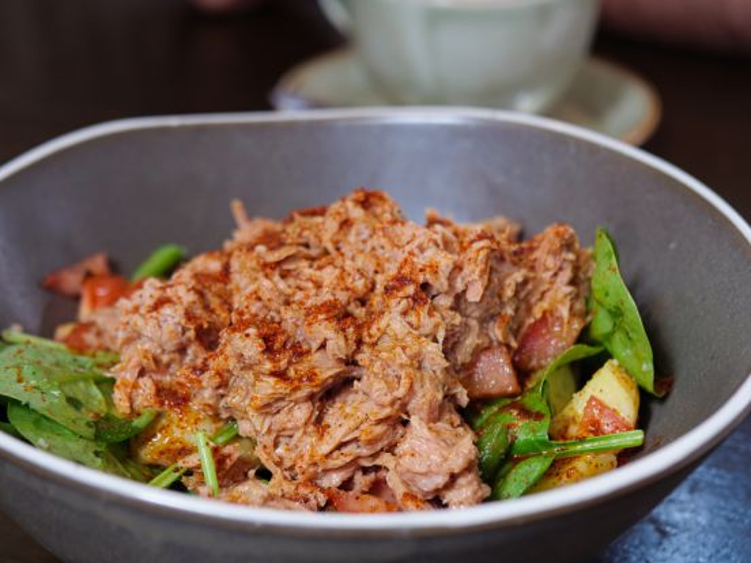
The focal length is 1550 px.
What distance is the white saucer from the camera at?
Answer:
In camera coordinates, the white saucer has a depth of 595 mm.
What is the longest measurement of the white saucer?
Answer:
At its longest, the white saucer measures roughly 148 mm.
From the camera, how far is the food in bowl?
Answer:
The scene depth at the food in bowl is 336 mm.
